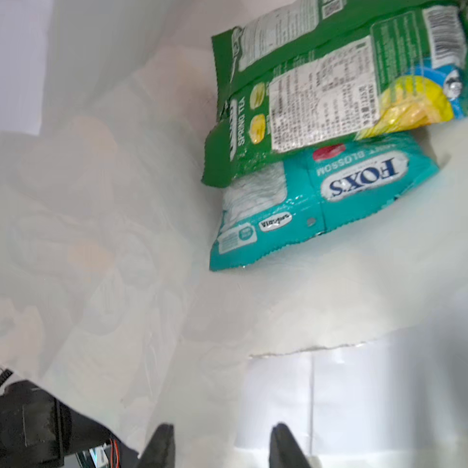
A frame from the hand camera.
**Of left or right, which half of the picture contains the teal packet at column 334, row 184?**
right

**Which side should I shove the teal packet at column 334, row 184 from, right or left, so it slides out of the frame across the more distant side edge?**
right

